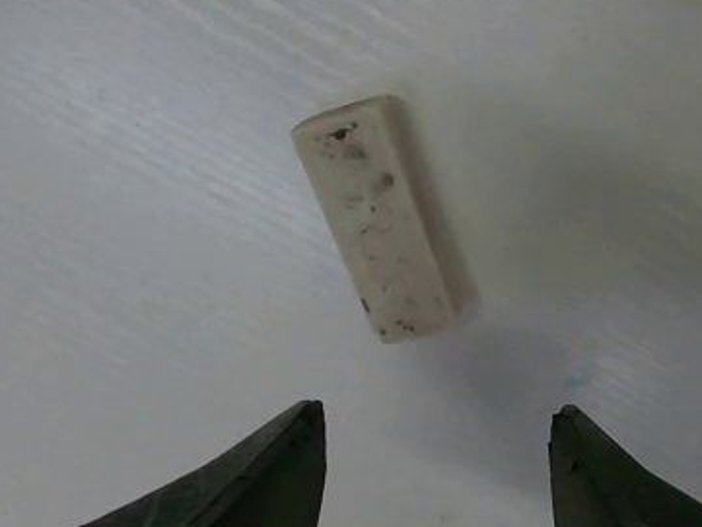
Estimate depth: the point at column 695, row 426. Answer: Looks like 7.1in.
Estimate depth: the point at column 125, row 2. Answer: Looks like 6.8in.
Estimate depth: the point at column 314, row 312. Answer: Looks like 7.6in.
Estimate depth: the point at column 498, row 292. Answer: Looks like 7.0in.
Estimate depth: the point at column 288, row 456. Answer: Looks like 4.8in.
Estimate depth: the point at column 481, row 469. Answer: Looks like 8.0in.
